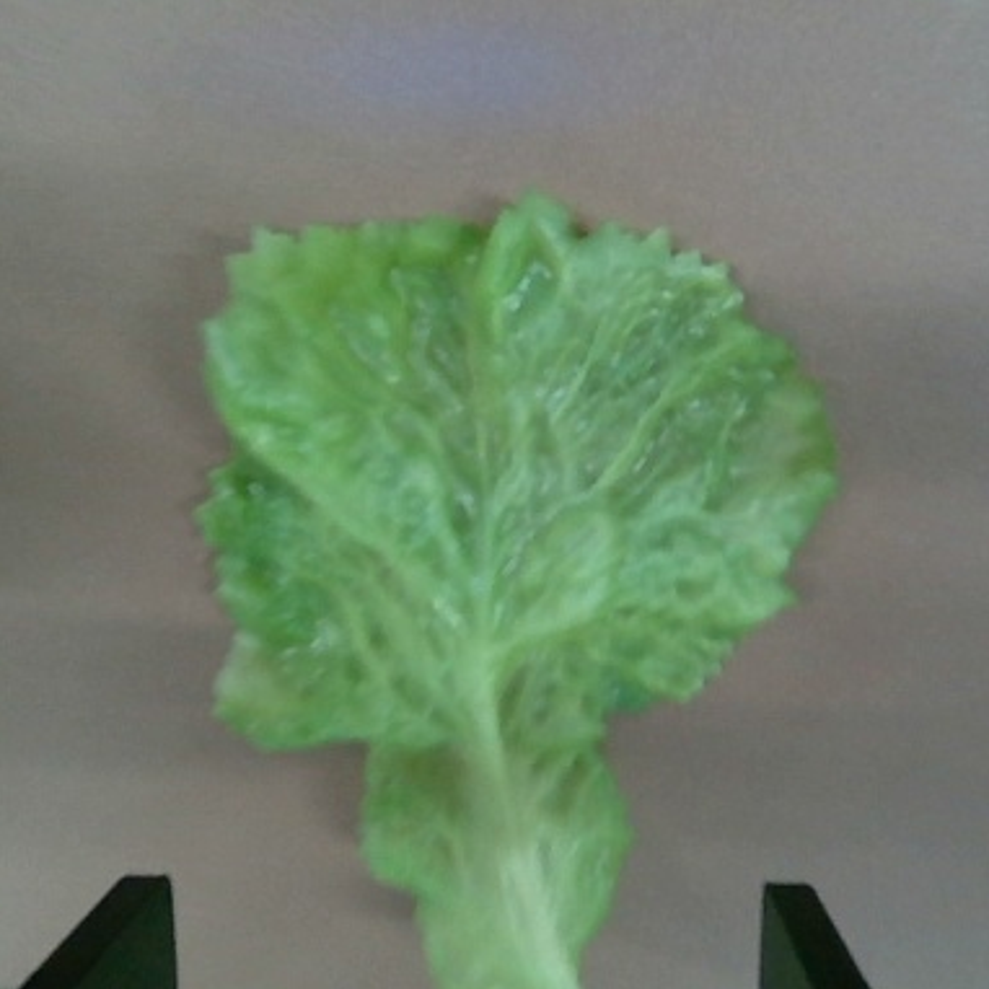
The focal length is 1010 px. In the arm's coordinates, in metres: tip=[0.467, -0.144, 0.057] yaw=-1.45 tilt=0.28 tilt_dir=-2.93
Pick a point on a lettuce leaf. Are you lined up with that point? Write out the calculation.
Lettuce leaf: at (513, 588)
Where the gripper would land: (479, 801)
Offset right in the picture ≈ 0.007 m
Offset up in the picture ≈ 0.041 m
Picture right, in the arm's axes = (cos(yaw), sin(yaw)) = (cos(-1.45), sin(-1.45)) = (0.121, -0.993)
Picture up, in the arm's axes = (-sin(yaw), cos(yaw)) = (0.993, 0.121)
Move = offset right × picture right + offset up × picture up = 0.007 × (0.121, -0.993) + 0.041 × (0.993, 0.121) = (0.042, -0.002) m
Goal = tip + move = (0.467, -0.144) + (0.042, -0.002) = (0.509, -0.146) m
Distance to move = √(0.042² + (-0.002)²) = 0.042 m
Lined up (within 0.02 m)? 0.042 ≥ 0.02, so no
